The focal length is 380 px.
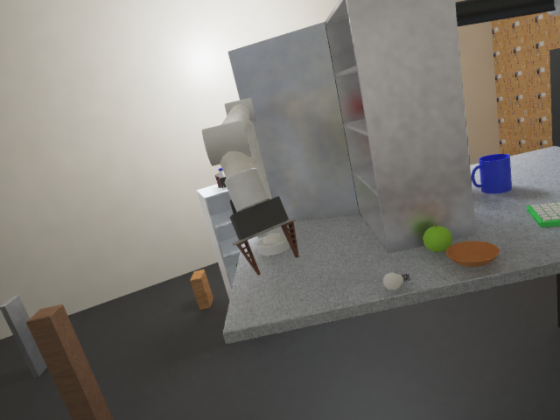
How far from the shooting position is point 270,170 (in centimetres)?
139.8

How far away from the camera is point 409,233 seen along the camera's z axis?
1.00 meters

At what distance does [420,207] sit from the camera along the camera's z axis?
38.48 inches

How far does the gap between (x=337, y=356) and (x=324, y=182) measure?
110.8 cm

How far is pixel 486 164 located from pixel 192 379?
1.80 metres

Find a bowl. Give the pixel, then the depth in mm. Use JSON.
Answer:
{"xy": [472, 253], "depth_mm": 900}

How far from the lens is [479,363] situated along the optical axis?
1.76 m

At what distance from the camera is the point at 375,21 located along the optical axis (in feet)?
2.81

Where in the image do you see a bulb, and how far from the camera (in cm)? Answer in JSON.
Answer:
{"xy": [395, 280], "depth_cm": 81.9}

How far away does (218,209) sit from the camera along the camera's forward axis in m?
2.45

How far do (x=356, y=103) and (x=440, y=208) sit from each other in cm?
45.5

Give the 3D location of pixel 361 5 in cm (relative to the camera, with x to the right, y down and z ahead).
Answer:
(18.0, -44.9, 84.6)

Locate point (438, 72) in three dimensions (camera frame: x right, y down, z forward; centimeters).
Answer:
(36.6, -31.8, 88.7)

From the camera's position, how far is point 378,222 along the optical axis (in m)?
1.21

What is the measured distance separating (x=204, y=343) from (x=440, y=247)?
6.173ft

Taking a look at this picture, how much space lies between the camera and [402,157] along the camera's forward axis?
0.94m

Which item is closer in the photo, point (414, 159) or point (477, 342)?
point (414, 159)

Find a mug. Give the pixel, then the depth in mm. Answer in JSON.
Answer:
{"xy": [493, 173], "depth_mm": 1225}

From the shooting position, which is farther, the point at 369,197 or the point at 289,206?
the point at 289,206

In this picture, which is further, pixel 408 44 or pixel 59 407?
pixel 59 407
